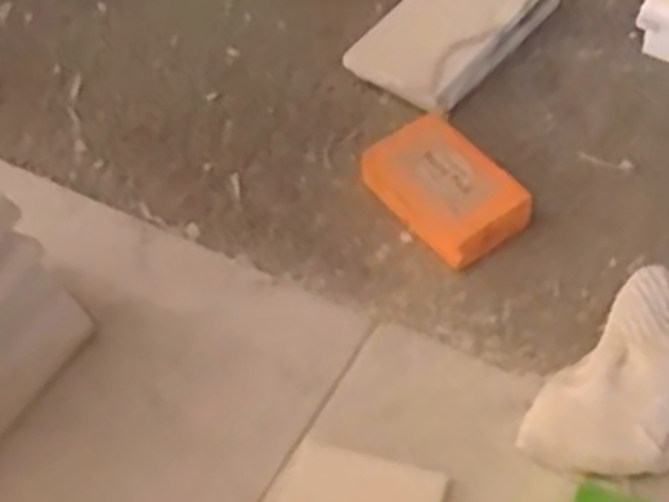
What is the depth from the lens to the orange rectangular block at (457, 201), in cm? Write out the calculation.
Opposite edges: (390, 134), (501, 244)
True size across the view ≈ 9.5 cm
Apparent size = √((501 − 390)² + (244 − 134)²) = 156 px
Focal length ≈ 980 px
Depth = focal length × true size ÷ apparent size = 980 × 9.5 ÷ 156 = 59.7 cm
